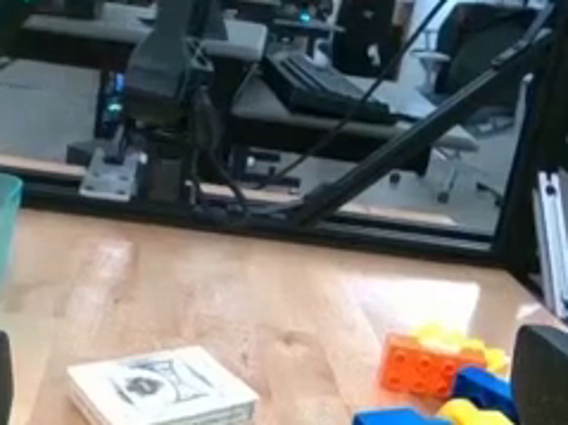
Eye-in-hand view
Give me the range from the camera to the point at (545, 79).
755 mm

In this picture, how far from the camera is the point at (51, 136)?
3533 mm

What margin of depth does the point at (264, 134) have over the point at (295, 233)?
343 mm

